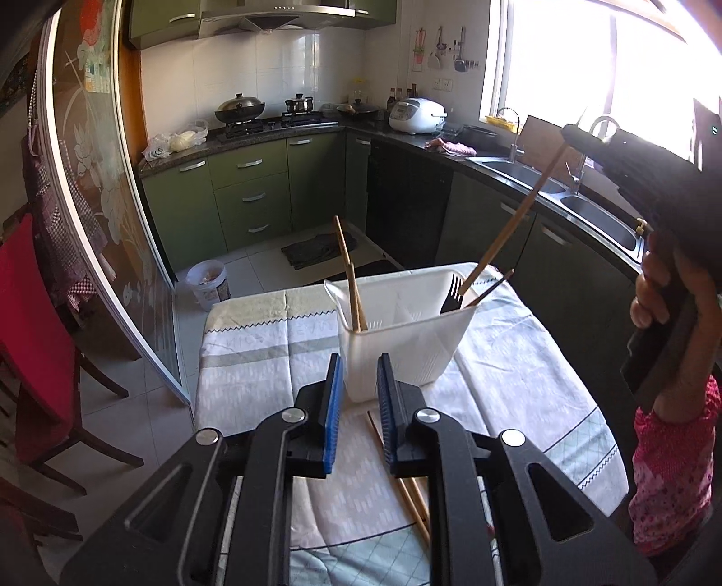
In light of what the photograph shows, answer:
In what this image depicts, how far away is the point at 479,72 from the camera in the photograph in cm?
111.2

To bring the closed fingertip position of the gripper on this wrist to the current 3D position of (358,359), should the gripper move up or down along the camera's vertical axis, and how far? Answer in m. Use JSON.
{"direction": "down", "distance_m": 0.027}

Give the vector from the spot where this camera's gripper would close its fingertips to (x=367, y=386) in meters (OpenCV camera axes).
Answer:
(0.011, 0.072, 0.185)

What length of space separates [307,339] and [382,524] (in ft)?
0.953

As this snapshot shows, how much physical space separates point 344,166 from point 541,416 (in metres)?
1.790

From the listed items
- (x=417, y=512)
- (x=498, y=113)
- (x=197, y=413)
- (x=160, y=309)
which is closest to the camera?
(x=417, y=512)

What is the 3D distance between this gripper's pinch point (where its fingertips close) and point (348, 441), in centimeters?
23.0

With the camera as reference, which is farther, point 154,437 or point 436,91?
point 436,91

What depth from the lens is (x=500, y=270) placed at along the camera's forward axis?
1000 millimetres

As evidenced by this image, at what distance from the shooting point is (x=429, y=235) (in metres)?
1.303

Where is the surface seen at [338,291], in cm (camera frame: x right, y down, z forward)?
(-2.0, -0.4, 27.4)

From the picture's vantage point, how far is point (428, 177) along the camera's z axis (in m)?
1.147

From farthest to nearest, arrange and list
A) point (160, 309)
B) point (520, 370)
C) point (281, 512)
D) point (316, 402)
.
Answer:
point (160, 309) > point (520, 370) > point (316, 402) > point (281, 512)

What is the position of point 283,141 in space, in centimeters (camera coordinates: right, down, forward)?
(-43.6, -89.4, 139.7)

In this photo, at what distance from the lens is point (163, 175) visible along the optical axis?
1.115 m

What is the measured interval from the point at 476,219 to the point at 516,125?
0.740 meters

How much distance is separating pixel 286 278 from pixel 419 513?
1518 millimetres

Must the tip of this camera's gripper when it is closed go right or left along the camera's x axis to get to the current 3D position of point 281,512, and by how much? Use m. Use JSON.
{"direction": "left", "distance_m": 0.017}

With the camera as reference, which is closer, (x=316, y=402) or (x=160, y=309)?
(x=316, y=402)

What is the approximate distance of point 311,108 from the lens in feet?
5.153

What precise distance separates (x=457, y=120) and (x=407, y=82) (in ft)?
1.628

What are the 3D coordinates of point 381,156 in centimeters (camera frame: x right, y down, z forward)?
(12.6, -74.7, 136.1)

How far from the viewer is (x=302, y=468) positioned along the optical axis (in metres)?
0.065

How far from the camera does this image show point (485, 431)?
31.4 cm

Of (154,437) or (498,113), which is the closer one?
(154,437)

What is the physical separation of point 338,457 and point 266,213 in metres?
1.639

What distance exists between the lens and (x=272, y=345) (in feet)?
1.356
